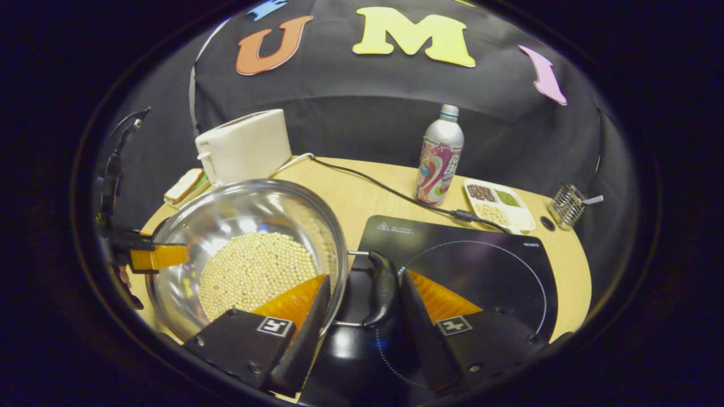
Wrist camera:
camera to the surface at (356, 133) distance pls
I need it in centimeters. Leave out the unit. 50.9
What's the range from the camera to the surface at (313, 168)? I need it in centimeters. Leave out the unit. 42.2
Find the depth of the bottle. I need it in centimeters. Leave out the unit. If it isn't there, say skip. 26.4
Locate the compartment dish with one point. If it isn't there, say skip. (498, 206)
